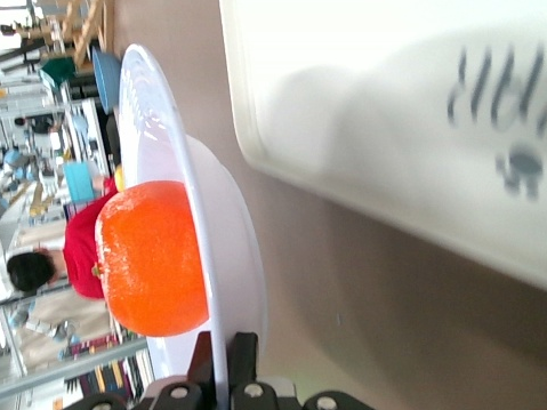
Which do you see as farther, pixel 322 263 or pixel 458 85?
pixel 322 263

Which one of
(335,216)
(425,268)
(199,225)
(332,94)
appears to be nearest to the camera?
(199,225)

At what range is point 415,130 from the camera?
22.3 centimetres

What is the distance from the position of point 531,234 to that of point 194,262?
0.136 metres

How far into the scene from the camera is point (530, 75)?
165mm

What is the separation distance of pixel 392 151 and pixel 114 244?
0.493ft

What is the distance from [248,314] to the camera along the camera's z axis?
161 mm

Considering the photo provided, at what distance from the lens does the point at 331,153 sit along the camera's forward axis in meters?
0.293

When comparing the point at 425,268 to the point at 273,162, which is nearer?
the point at 425,268

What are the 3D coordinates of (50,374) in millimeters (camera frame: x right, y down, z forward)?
(-665, 504, 1298)

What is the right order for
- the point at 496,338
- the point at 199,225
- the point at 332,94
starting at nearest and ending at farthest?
1. the point at 199,225
2. the point at 496,338
3. the point at 332,94

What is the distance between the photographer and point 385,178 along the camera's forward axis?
251 mm

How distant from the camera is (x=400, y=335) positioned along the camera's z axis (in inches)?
10.92

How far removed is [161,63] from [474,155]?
21.79 inches

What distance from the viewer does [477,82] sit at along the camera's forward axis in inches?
7.29

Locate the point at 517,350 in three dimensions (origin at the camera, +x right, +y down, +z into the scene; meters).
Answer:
(0.110, 0.065, 0.203)

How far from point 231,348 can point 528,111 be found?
140 millimetres

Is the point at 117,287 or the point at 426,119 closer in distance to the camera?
the point at 117,287

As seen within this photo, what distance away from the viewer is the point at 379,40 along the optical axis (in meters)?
0.230

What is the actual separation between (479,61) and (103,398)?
0.597 ft

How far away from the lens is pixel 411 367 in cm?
27.5

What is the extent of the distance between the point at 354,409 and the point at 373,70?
0.596ft

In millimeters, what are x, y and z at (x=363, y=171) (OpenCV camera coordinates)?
(54, -20, 266)
